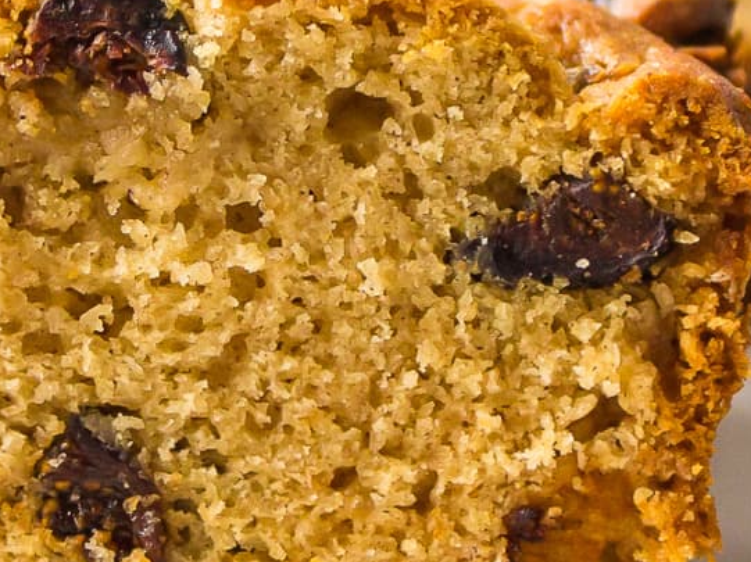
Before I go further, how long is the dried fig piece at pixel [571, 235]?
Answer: about 16 mm
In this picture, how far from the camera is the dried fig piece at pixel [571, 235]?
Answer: about 286 mm
